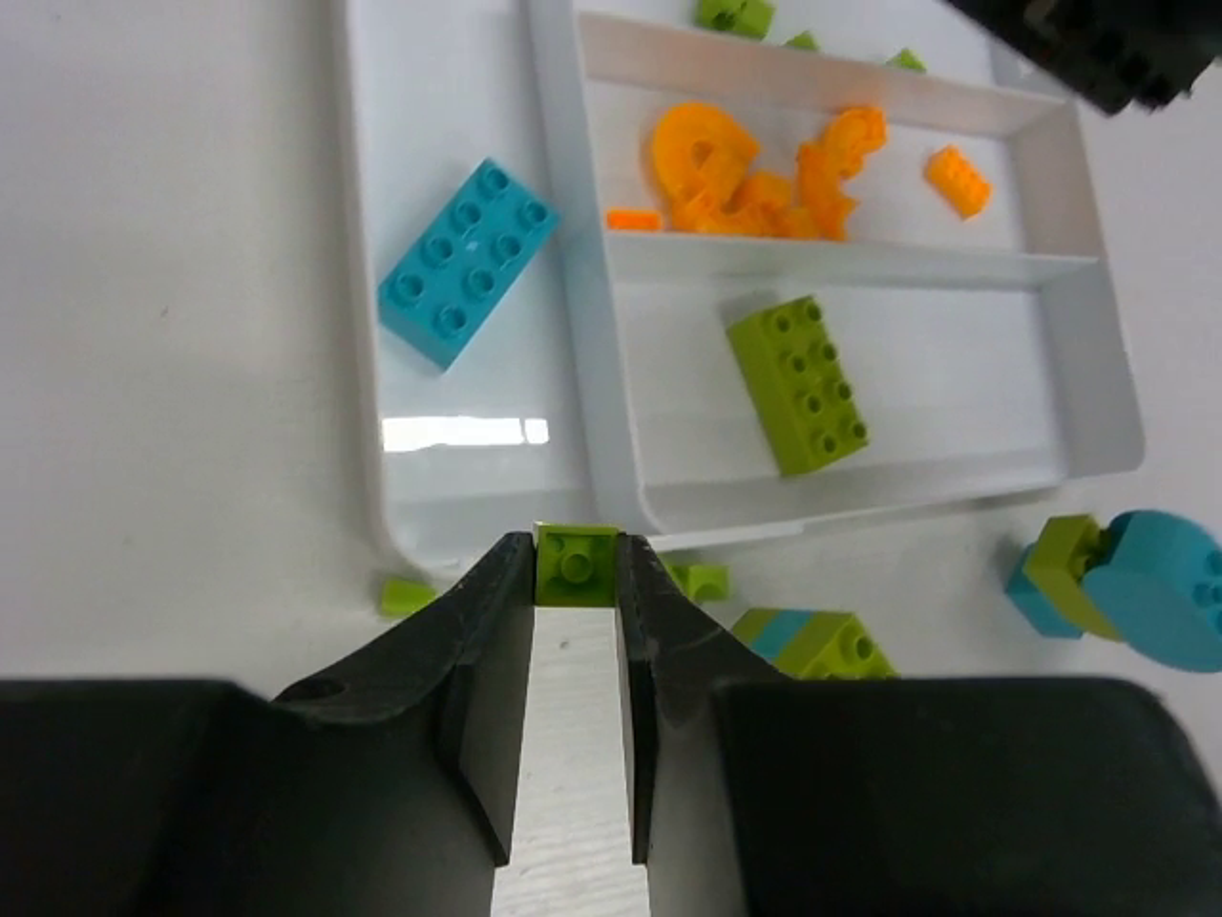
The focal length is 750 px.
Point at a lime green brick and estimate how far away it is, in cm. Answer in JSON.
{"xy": [787, 354], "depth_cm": 27.7}
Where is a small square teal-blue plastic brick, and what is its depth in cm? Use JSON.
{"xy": [451, 277], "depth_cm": 23.4}
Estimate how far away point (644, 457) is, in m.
0.272
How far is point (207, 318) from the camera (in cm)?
22.4
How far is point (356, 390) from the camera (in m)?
0.237
